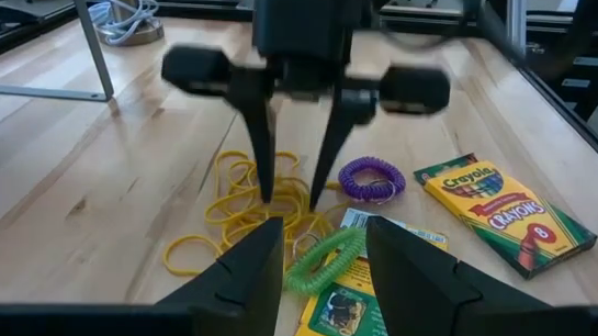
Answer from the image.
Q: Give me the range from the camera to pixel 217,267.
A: About 2.8 in
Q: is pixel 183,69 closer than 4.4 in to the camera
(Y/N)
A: N
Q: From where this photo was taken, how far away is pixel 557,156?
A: About 13.4 in
